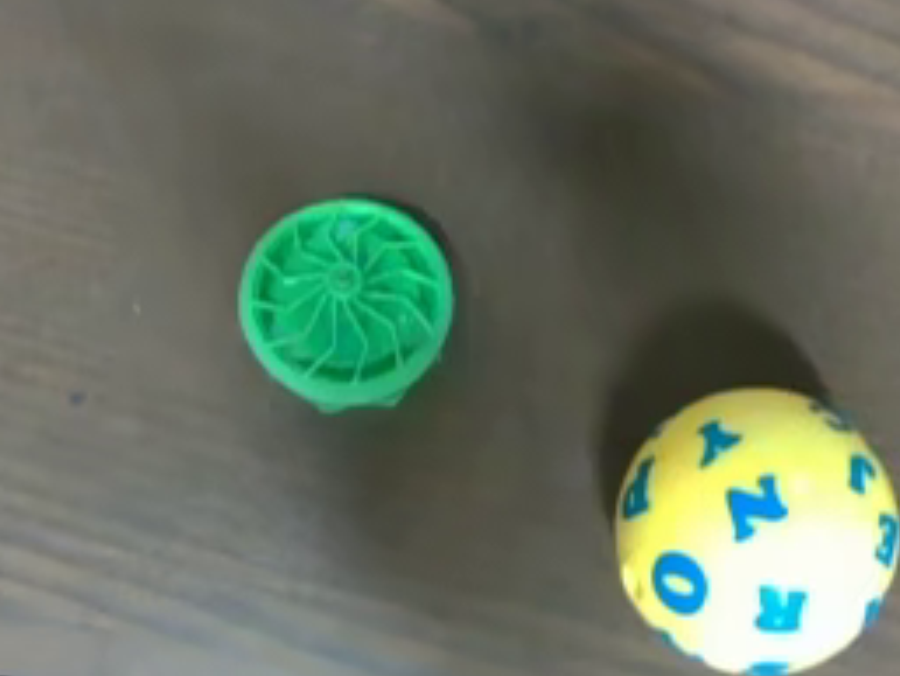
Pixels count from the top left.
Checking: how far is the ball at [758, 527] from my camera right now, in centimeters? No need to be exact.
It's 24 centimeters away.
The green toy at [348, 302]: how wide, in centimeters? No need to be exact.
5 centimeters, roughly.
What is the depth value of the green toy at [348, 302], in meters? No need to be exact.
The depth is 0.28 meters.
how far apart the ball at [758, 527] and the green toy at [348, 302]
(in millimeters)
Around 112 millimeters, point to point.
